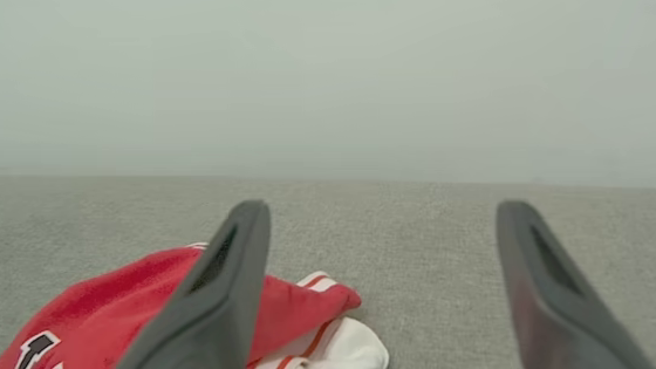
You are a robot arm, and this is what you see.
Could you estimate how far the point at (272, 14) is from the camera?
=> Approx. 60.4 cm
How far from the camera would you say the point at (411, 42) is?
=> Approx. 57.5 cm
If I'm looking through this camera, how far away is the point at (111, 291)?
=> Approx. 24.7 cm
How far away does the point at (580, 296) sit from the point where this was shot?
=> Approx. 7.8 cm
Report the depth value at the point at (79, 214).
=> Approx. 47.2 cm
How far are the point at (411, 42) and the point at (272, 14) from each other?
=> Approx. 14.9 cm
